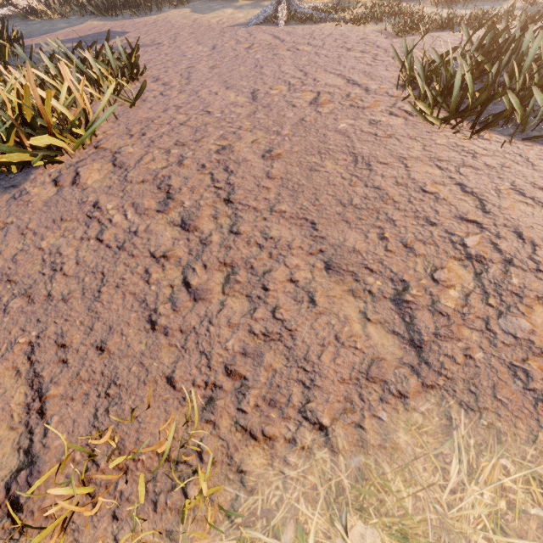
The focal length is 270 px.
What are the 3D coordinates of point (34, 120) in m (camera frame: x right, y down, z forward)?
(-3.23, -2.05, 3.70)

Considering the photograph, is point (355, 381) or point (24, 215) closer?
point (355, 381)

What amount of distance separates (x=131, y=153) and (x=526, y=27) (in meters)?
7.77

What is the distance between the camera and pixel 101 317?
250 cm

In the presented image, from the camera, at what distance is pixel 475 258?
2.51 meters

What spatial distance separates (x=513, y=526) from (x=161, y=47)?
1247 centimetres

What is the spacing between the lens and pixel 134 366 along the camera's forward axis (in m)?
2.23

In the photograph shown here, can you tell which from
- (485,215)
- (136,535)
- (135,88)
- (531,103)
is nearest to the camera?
(136,535)

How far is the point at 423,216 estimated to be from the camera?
2848 mm

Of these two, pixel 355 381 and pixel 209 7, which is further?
pixel 209 7

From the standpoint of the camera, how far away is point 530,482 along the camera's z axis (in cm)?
161

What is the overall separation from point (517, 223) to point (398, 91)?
145 inches

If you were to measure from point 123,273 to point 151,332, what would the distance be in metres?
0.77

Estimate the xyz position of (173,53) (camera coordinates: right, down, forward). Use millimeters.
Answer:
(-2986, -6632, 8273)

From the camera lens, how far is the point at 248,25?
10.0 m

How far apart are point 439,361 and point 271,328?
131 centimetres

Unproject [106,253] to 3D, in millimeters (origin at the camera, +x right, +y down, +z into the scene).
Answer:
(-1761, -195, 2896)

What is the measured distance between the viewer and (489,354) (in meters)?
2.04

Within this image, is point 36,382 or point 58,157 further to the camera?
point 58,157

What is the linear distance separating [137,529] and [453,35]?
1141cm

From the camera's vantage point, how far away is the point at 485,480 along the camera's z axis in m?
1.64

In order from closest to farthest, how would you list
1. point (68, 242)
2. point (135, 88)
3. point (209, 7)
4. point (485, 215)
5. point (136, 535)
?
1. point (136, 535)
2. point (485, 215)
3. point (68, 242)
4. point (135, 88)
5. point (209, 7)

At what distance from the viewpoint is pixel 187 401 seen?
2.06 meters
